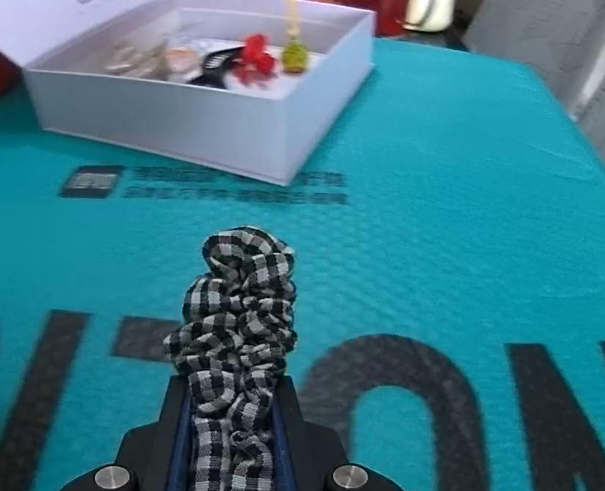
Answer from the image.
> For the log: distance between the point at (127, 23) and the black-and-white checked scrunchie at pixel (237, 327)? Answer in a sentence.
The Euclidean distance from the point at (127, 23) to the black-and-white checked scrunchie at pixel (237, 327) measures 388 millimeters.
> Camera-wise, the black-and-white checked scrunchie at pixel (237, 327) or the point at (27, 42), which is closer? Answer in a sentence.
For the black-and-white checked scrunchie at pixel (237, 327) versus the point at (27, 42), closer to the camera is the black-and-white checked scrunchie at pixel (237, 327).
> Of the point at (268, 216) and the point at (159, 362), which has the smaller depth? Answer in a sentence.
Of the two, the point at (268, 216) and the point at (159, 362), the one nearest the camera is the point at (159, 362).
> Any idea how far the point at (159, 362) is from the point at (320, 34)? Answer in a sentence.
In the real scene, the point at (159, 362) and the point at (320, 34) are separated by 358 millimeters, point to point.
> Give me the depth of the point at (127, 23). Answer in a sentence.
The camera sees the point at (127, 23) at a depth of 382 millimeters.
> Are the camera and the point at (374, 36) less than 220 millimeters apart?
no
